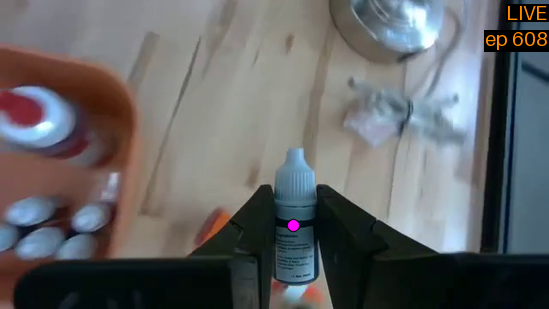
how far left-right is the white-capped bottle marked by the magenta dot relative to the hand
left by 4 millimetres
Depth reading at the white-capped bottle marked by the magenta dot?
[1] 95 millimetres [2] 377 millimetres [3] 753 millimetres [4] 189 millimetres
1
